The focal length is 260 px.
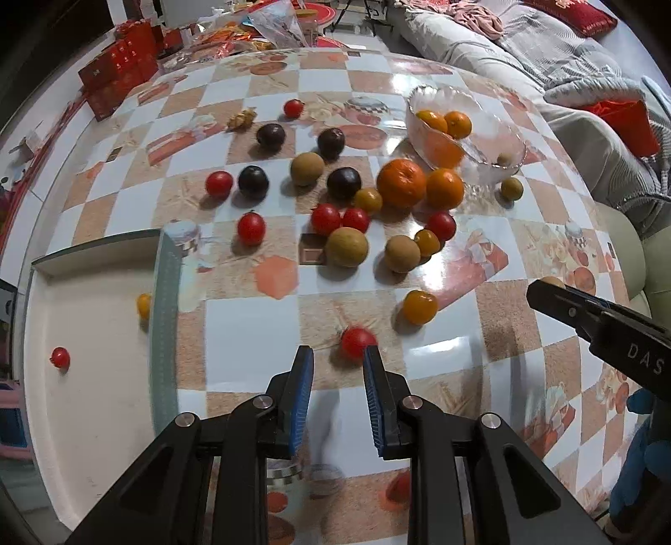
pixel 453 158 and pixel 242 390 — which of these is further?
pixel 453 158

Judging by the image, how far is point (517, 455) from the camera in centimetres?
4.6

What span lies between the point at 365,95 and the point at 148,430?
39.4 cm

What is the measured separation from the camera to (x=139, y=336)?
14.6 cm

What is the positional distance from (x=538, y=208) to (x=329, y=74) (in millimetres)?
310

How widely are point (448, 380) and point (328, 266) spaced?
0.114 m

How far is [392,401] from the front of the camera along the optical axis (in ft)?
0.251

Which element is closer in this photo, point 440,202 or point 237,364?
point 237,364

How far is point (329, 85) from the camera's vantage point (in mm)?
252

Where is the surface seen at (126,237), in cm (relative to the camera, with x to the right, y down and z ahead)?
(-15.4, -3.6, 13.9)

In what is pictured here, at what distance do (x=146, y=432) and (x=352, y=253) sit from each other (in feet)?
0.638

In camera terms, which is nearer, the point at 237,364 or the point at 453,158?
the point at 237,364

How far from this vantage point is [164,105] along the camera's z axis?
0.235m

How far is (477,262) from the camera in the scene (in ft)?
0.618

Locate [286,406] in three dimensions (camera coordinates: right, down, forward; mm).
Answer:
(-16, 36, 71)

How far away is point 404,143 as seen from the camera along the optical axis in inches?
8.89

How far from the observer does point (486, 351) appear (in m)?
0.165
